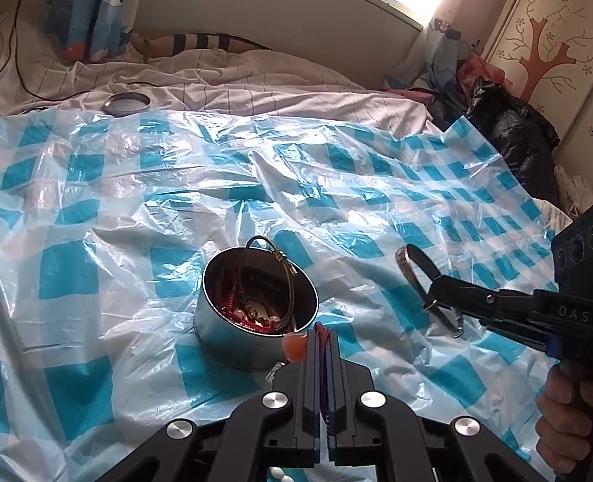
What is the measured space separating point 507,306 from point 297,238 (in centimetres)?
24.3

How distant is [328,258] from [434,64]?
122.5 cm

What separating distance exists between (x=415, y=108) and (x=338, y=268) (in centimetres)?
89.9

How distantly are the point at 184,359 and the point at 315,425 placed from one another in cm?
17.4

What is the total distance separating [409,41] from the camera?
3.661 ft

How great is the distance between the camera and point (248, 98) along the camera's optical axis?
0.656m

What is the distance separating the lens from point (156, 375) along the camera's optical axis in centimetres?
18.8

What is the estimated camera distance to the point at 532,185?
71.4 cm

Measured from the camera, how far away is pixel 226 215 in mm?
361

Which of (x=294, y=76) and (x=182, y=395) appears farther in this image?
(x=294, y=76)

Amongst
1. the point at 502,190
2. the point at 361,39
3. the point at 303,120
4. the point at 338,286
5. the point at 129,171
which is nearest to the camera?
the point at 338,286

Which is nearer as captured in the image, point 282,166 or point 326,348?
point 326,348

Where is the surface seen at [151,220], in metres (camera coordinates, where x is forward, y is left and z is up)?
(0.294, 0.151, 0.023)

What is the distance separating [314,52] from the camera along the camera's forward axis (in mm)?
1016

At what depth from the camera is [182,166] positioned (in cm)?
40.3

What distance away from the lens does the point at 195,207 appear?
341 mm

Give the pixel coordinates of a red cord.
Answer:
(323, 332)

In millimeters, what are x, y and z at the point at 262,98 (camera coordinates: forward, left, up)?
(673, 83, 341)
